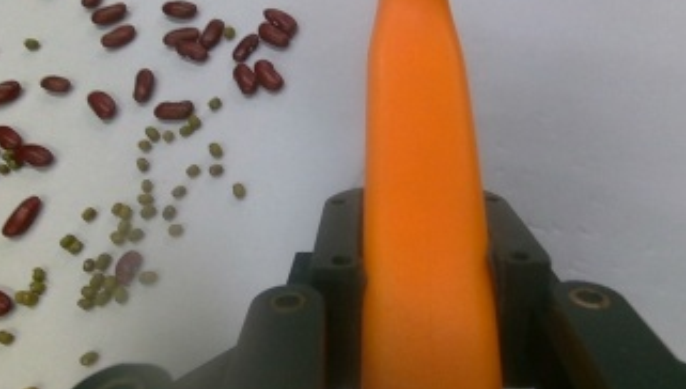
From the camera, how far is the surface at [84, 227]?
About 17.3 centimeters.
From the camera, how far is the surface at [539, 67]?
About 17.5 centimeters.
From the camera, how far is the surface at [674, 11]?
About 17.7 centimeters.
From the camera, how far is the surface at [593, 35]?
About 17.8 centimeters.
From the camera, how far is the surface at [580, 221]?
About 14.8 centimeters.
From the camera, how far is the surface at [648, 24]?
About 17.6 centimeters.
